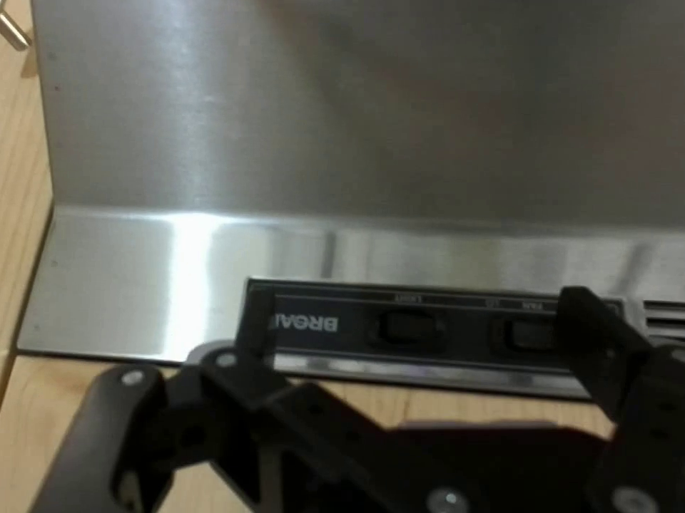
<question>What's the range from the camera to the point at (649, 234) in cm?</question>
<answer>20.8 cm</answer>
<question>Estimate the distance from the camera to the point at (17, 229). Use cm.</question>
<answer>23.9 cm</answer>
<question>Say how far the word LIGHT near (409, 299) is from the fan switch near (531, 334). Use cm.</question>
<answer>4.7 cm</answer>
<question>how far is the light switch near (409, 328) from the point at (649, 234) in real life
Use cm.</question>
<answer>10.0 cm</answer>
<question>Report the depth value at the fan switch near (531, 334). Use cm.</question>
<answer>19.8 cm</answer>
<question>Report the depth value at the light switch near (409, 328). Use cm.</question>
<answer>20.3 cm</answer>
